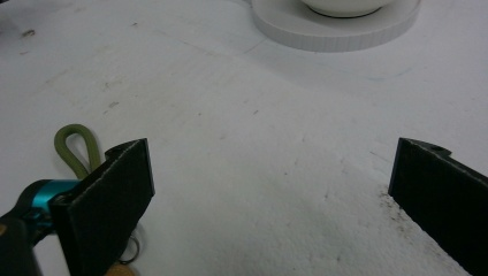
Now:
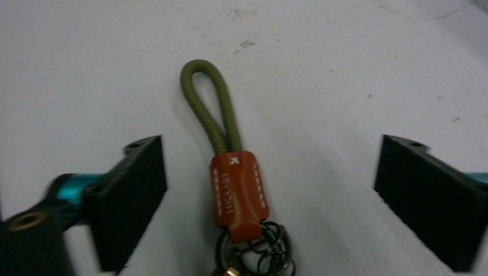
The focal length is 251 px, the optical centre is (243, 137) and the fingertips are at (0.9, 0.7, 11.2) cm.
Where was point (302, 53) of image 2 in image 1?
[153, 99]
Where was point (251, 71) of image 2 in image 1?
[115, 122]
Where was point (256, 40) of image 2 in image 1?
[119, 100]
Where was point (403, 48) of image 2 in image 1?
[222, 77]
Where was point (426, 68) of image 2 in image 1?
[237, 85]
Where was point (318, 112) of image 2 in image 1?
[162, 135]
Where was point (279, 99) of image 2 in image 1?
[135, 135]
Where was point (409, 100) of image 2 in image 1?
[225, 109]
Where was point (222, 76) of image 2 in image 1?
[92, 131]
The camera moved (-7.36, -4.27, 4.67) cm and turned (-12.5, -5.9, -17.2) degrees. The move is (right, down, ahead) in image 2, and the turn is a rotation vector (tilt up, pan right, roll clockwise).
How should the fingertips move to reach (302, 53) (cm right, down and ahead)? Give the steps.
In image 1: (153, 99)
Lens distortion: small
With the camera's turn undone = (153, 99) rotated by (12.5, 5.9, 17.2) degrees = (200, 20)
Shift in x = 200 - 302 = -102 px
Pixels from centre = 200 - 243 = -43 px
Depth = (focal length * move right - pixels from centre * move ahead) / shift = (251 * (-7.36) - (-43) * 4.67) / (-102) = (-1847.36 - (-200.81)) / (-102) = -1646.55 / (-102) = 16.1 cm
Right of the camera = (x - centre x) * depth / focal length = (302 - 243) * 16.1 / 251 = 3.8 cm
Down from the camera = (y - centre y) * depth / focal length = (53 - 137) * 16.1 / 251 = -5.4 cm
Offset = (right, down, depth) - fingertips = (3.8, -5.4, 16.1) - (0.9, 0.7, 11.2) = (2.9, -6.1, 4.9) cm
Between the fingers? no
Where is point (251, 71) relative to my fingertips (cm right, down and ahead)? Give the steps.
In image 1: (115, 122)
Lens distortion: small
With the camera's turn undone = (115, 122) rotated by (12.5, 5.9, 17.2) degrees = (158, 34)
Shift in x = 158 - 251 = -93 px
Pixels from centre = 158 - 243 = -85 px
Depth = (focal length * move right - pixels from centre * move ahead) / shift = (251 * (-7.36) - (-85) * 4.67) / (-93) = (-1847.36 - (-396.95)) / (-93) = -1450.41 / (-93) = 15.6 cm
Right of the camera = (x - centre x) * depth / focal length = (251 - 243) * 15.6 / 251 = 0.5 cm
Down from the camera = (y - centre y) * depth / focal length = (71 - 137) * 15.6 / 251 = -4.1 cm
Offset = (right, down, depth) - fingertips = (0.5, -4.1, 15.6) - (0.9, 0.7, 11.2) = (-0.4, -4.8, 4.4) cm
Between the fingers? no
